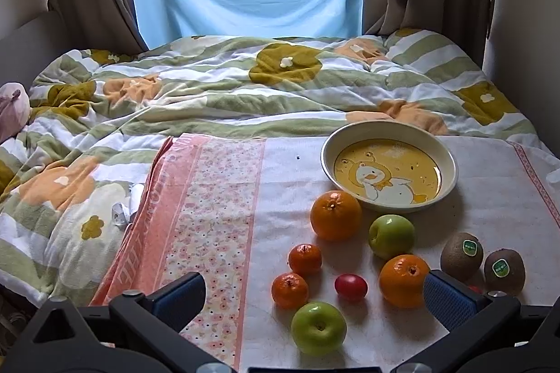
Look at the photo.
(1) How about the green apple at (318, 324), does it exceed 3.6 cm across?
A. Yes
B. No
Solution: A. Yes
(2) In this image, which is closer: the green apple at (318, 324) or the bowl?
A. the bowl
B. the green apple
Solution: B. the green apple
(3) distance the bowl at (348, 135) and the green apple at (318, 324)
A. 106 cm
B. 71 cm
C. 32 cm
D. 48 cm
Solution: C. 32 cm
